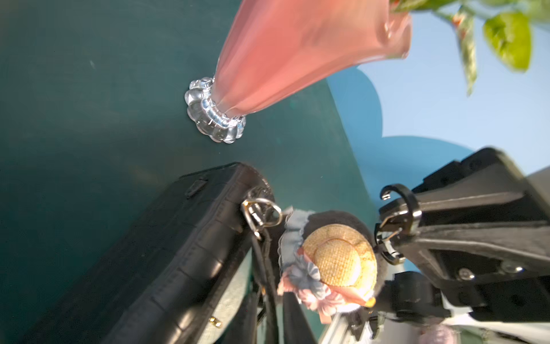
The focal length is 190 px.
Give the along-axis distance from the fingertip plane to the black glossy bag seen at (178, 252). Answer in a sentence. -> Along the gripper's pointing direction, the black glossy bag seen at (178, 252) lies ahead of the fingertips by 0.8 cm.
You're looking through the wrist camera. How would you move to aim straight at the black glossy bag seen at (178, 252)? Answer in a sentence. -> Depth aside, aligning with the black glossy bag seen at (178, 252) needs a move of 4.8 cm to the left and 1.2 cm up.
